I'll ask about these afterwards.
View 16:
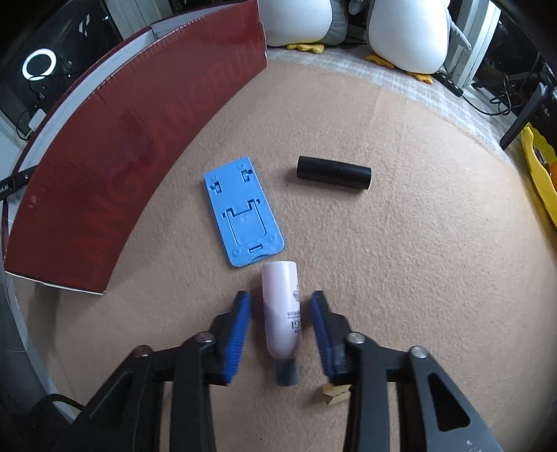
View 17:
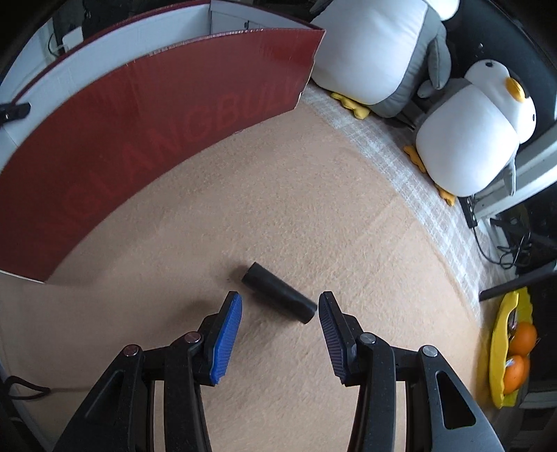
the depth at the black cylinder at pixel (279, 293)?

125 mm

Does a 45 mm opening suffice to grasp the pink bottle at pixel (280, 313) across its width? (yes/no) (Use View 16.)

Yes

